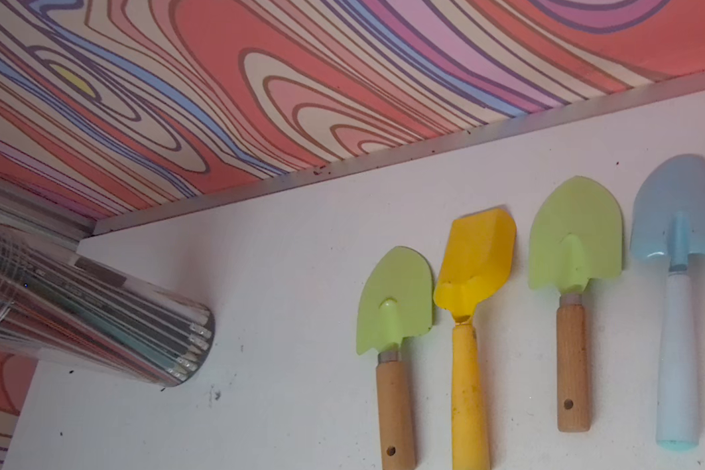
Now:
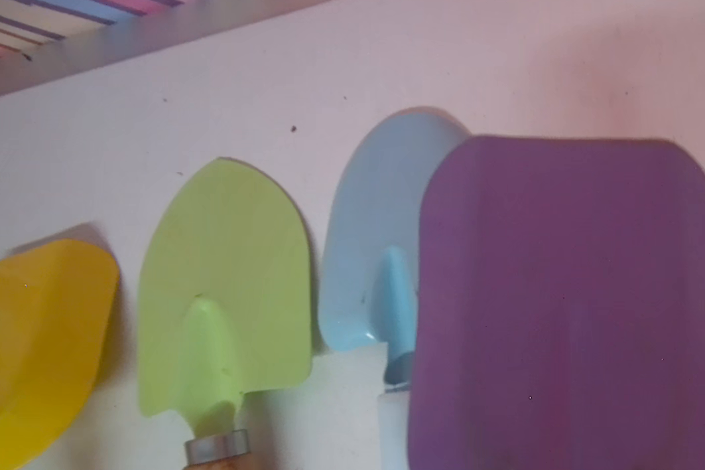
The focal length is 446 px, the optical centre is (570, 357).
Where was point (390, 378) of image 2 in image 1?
[672, 269]
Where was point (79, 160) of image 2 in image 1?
[499, 176]
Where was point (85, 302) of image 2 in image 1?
[505, 237]
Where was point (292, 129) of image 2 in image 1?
[616, 163]
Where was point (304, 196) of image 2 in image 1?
[619, 194]
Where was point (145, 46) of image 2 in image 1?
[533, 127]
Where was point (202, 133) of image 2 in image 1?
[567, 165]
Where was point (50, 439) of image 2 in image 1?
[491, 292]
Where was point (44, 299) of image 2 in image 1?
[491, 231]
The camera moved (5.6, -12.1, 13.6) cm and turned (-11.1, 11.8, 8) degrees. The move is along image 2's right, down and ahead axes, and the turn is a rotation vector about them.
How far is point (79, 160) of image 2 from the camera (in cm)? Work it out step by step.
In image 1: (499, 176)
Lens distortion: small, but non-square pixels can throw off triangulation
Depth by eye ≈ 19.7 cm
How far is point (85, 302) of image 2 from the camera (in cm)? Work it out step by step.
In image 1: (505, 237)
Lens distortion: small, but non-square pixels can throw off triangulation
Depth by eye ≈ 17.9 cm
